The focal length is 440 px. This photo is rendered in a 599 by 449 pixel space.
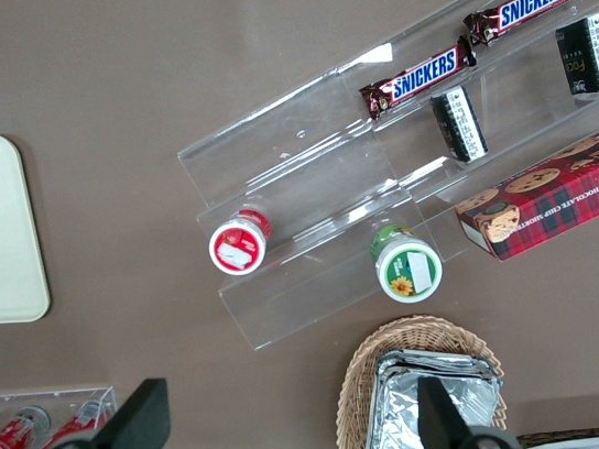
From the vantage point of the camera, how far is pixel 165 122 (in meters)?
0.570

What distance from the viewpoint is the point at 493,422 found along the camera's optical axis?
59.1 cm

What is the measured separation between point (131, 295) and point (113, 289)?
0.082 ft

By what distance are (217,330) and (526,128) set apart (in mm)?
499

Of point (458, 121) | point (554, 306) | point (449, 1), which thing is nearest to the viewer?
point (458, 121)

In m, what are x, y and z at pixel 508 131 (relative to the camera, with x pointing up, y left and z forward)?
(0.120, -0.269, 0.553)

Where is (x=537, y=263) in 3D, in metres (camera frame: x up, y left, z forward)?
(-0.054, -0.329, 0.587)

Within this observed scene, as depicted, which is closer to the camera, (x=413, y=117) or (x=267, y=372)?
(x=413, y=117)

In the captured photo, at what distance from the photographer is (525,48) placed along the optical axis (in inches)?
20.37

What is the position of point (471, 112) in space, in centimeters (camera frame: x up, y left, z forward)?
(11.7, -18.0, 45.0)

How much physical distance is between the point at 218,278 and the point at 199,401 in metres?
0.196

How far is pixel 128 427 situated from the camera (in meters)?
0.116

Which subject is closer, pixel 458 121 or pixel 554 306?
pixel 458 121

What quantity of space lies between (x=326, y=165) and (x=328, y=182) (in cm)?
2.2

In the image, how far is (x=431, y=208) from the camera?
22.61 inches

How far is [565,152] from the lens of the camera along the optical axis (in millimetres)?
458

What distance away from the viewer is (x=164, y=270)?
614 mm

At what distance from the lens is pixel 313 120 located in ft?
1.827

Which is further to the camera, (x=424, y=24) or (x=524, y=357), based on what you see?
(x=524, y=357)

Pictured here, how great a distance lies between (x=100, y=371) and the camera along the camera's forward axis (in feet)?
2.153

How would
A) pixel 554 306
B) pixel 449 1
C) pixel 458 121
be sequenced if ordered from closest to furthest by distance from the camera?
pixel 458 121 < pixel 449 1 < pixel 554 306

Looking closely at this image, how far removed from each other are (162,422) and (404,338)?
20.05 inches

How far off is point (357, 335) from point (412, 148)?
0.274 m
